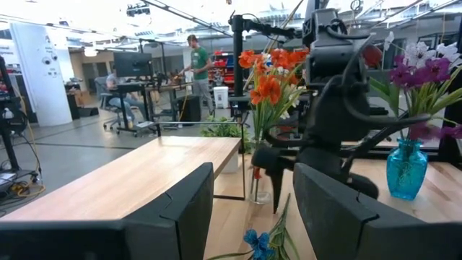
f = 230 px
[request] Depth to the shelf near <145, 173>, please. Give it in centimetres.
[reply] 34.3 cm
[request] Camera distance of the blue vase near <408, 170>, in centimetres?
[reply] 48.7 cm
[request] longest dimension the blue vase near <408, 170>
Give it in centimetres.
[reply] 13.0 cm
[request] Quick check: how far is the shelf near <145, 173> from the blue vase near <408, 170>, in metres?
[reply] 0.518 m
